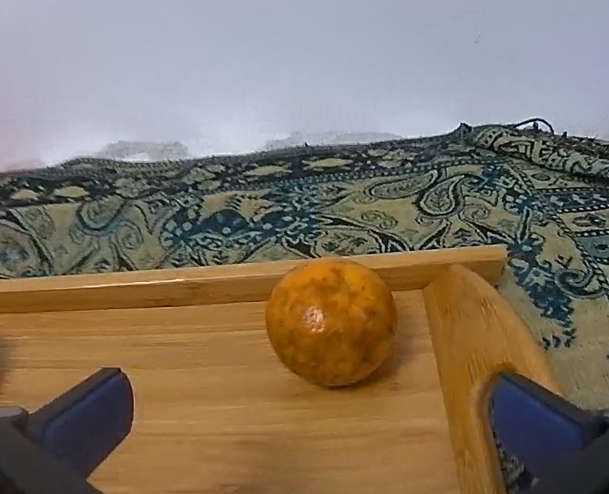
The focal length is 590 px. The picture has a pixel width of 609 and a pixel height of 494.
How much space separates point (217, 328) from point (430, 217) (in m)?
0.159

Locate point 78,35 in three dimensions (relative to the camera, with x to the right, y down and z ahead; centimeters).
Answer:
(-21.9, -20.3, 52.1)

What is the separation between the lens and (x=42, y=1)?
0.502 meters

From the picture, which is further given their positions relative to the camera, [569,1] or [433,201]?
[569,1]

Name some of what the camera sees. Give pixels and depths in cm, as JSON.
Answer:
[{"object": "orange", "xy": [330, 323], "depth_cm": 22.0}]

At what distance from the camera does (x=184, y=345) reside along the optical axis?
10.77 inches

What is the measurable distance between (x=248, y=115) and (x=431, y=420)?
398mm

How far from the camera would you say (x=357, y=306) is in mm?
222

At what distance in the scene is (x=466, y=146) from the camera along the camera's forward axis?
0.464 m

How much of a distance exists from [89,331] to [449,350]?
177 millimetres

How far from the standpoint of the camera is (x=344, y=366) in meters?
0.222

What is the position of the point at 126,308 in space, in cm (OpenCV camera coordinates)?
(-9.3, 3.2, 30.0)

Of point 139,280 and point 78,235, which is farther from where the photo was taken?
point 78,235

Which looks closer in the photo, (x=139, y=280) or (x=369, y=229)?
(x=139, y=280)

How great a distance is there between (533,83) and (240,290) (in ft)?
1.266

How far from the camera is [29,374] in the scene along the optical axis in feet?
0.872

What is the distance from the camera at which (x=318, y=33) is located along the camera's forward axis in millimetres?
512

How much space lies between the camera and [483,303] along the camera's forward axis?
0.240m
